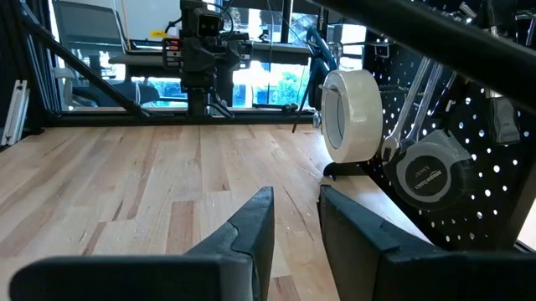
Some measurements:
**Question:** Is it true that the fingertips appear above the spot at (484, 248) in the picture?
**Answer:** yes

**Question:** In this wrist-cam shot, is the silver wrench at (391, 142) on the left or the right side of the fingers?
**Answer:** right

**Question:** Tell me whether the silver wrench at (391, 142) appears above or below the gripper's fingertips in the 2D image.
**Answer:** above

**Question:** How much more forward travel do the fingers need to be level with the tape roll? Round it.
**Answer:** approx. 19 cm

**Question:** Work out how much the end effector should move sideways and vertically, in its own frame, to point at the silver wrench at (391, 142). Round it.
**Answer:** 11 cm right, 4 cm down

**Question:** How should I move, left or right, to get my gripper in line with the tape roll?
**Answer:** right

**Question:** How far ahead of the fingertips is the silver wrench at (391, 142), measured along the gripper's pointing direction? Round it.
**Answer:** approx. 18 cm

